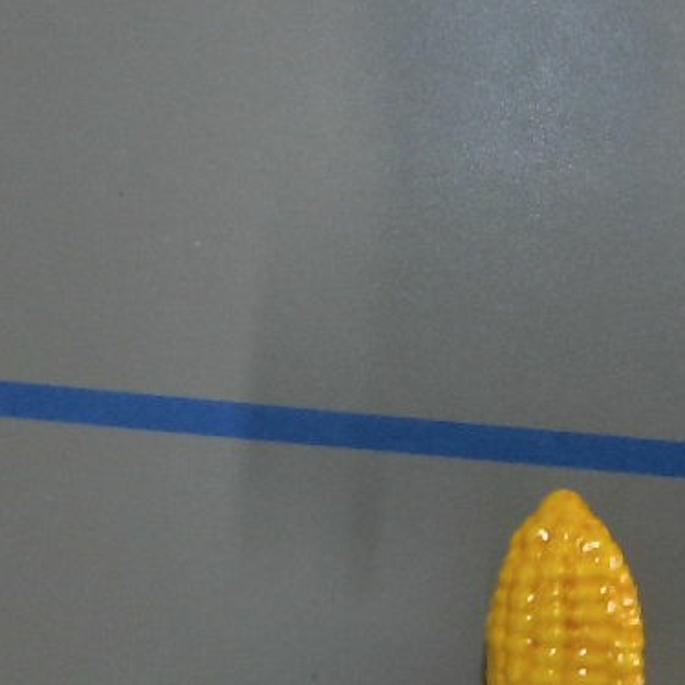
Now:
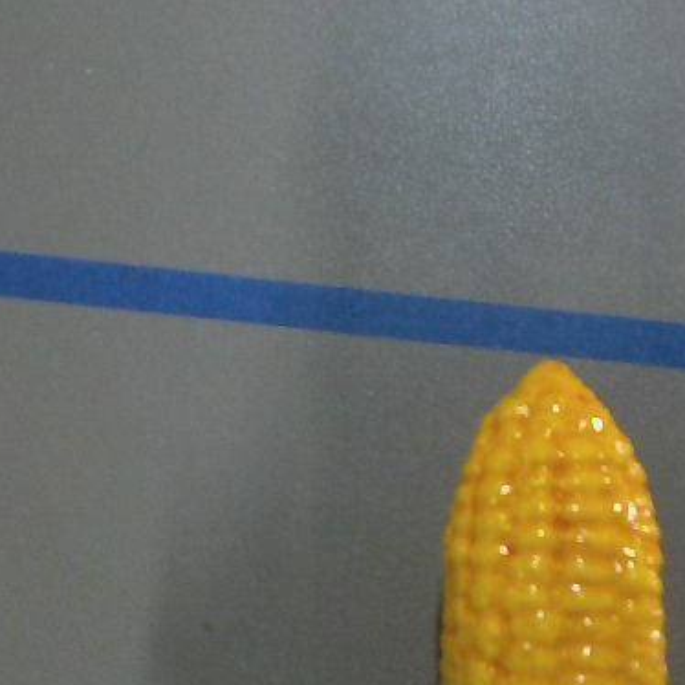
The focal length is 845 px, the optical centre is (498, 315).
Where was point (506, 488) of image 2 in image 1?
[531, 596]
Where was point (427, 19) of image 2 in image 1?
[463, 189]
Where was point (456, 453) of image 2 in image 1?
[493, 545]
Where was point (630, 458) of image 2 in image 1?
[621, 570]
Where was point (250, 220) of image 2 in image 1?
[330, 363]
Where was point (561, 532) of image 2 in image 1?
[570, 630]
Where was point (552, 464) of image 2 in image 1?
[563, 580]
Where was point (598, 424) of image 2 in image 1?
[597, 545]
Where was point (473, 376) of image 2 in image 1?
[505, 485]
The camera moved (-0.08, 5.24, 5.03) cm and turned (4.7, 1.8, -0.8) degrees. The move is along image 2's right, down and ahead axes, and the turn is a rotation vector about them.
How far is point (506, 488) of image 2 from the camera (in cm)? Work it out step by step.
Same point in image 1: (531, 596)
Lens distortion: small
Without the rotation = (531, 596) rotated by (-4.7, -1.8, 0.8) degrees = (501, 675)
Parallax in y = 675 - 488 = 187 px
Pixels from centre = 675 - 315 = 360 px
Depth = (focal length * move down - pixels from centre * move ahead) / parallax = (845 * 5.24 - 360 * 5.03) / 187 = (4427.8 - 1810.8) / 187 = 2617 / 187 = 14.0 cm
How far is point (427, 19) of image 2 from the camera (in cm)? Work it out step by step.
Same point in image 1: (463, 189)
Lens distortion: small
Without the rotation = (463, 189) rotated by (-4.7, -1.8, 0.8) degrees = (438, 258)
Parallax in y = 258 - 19 = 239 px
Pixels from centre = 258 - 315 = -57 px
Depth = (focal length * move down - pixels from centre * move ahead) / parallax = (845 * 5.24 - (-57) * 5.03) / 239 = (4427.8 - (-286.71)) / 239 = 4714.51 / 239 = 19.7 cm
